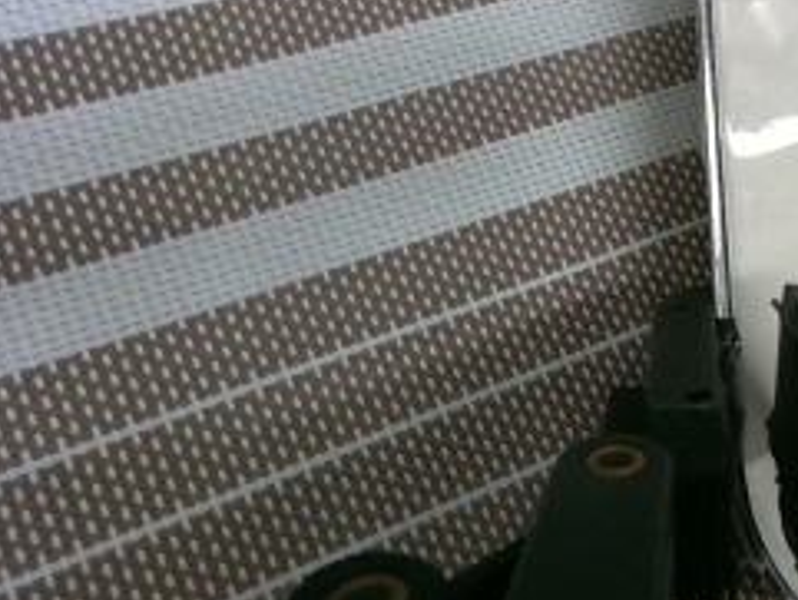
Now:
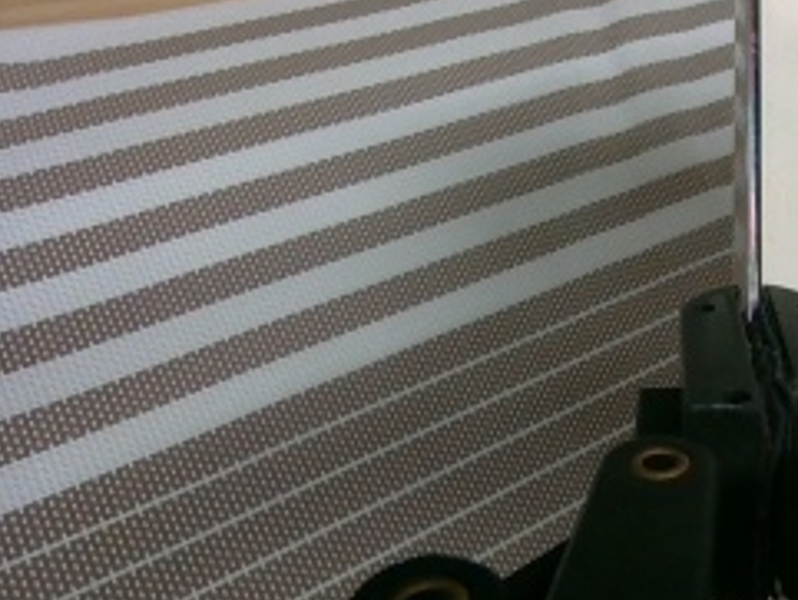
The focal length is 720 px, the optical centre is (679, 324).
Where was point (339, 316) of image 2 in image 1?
[101, 217]
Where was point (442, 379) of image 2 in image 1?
[318, 372]
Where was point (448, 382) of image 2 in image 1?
[332, 380]
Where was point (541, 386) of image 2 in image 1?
[532, 397]
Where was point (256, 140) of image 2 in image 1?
out of view
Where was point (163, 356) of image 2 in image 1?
out of view
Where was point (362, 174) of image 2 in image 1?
out of view
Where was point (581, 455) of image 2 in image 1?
hidden
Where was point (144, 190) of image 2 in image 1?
out of view
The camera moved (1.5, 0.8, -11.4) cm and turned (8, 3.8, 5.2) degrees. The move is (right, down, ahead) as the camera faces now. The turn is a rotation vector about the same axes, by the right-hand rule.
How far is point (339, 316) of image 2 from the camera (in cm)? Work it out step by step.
Same point in image 1: (101, 217)
Lens distortion: small
Corrected for the turn = (101, 217) rotated by (-8, -3.8, -5.2) degrees = (19, 373)
Parallax in x = 19 − 339 = -320 px
Pixels from centre = 19 − 679 = -660 px
Depth = (focal length × move right − pixels from centre × move ahead) / parallax = (720 × 1.5 − (-660) × (-11.4)) / (-320) = (1080 − 7524) / (-320) = -6444 / (-320) = 20.1 cm
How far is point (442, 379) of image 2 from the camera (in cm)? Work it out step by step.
Same point in image 1: (318, 372)
Lens distortion: small
Corrected for the turn = (318, 372) rotated by (-8, -3.8, -5.2) degrees = (258, 515)
Parallax in x = 258 − 442 = -184 px
Pixels from centre = 258 − 679 = -421 px
Depth = (focal length × move right − pixels from centre × move ahead) / parallax = (720 × 1.5 − (-421) × (-11.4)) / (-184) = (1080 − 4799.4) / (-184) = -3719.4 / (-184) = 20.2 cm
